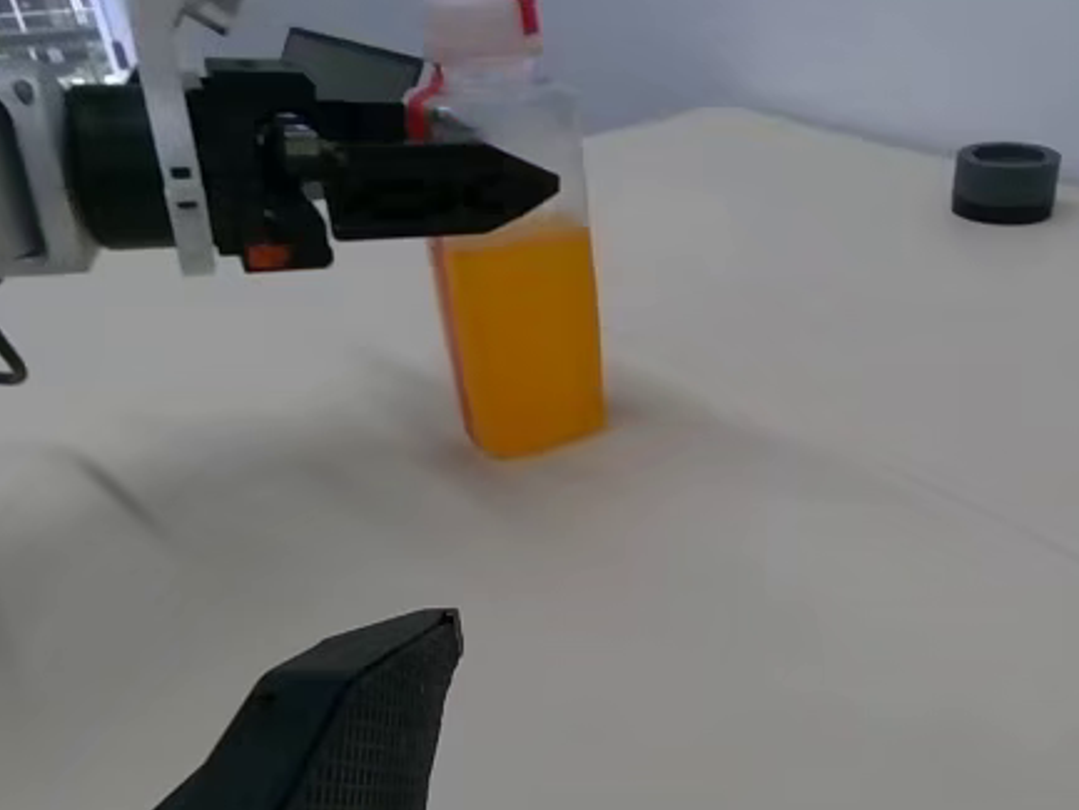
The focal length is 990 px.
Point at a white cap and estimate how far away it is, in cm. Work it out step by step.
Position in the image: (494, 23)
Endpoints: (428, 29), (540, 24)
Apparent size = √((540 - 428)² + (29 - 24)²) = 112 px
True size ≈ 3.5 cm
Depth = focal length · true size / apparent size = 990 · 3.5 / 112 = 30.9 cm
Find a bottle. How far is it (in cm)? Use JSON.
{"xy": [517, 285], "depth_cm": 34.2}
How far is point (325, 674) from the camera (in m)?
0.077
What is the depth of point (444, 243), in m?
0.329
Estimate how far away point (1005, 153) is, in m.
0.602
